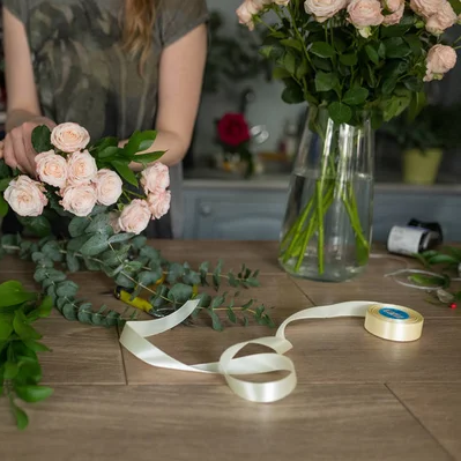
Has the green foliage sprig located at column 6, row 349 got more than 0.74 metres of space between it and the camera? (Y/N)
Y
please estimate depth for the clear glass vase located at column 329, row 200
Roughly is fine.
1.5 metres
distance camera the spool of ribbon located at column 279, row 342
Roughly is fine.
1.2 metres
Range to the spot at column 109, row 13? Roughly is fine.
1.9 metres
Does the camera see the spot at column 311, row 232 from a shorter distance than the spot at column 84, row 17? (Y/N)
Y
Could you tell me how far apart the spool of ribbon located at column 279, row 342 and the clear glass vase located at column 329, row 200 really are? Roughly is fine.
0.3 metres
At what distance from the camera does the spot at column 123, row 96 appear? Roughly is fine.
1.9 metres
